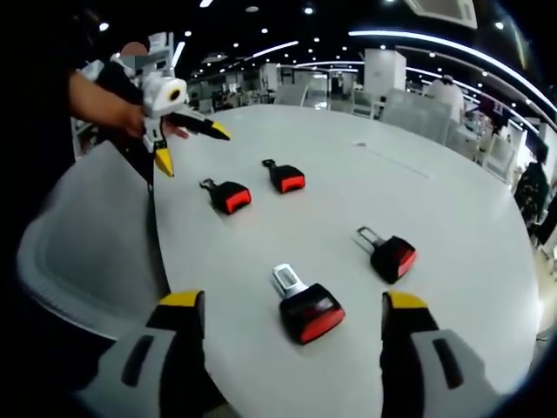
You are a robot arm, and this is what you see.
* **closest between the spot at <345, 304> and the spot at <168, 83>:** The spot at <345, 304>
* **the spot at <411, 120> distance from viewpoint:** 79 cm
* **estimated depth of the spot at <198, 189>:** 36 cm
* **foreground pick, the spot at <427, 192> vs the spot at <255, 228>:** The spot at <255, 228>
* **the spot at <385, 222> distance to camera:** 26 cm
* **the spot at <168, 83> to the spot at <255, 228> dist:** 29 cm
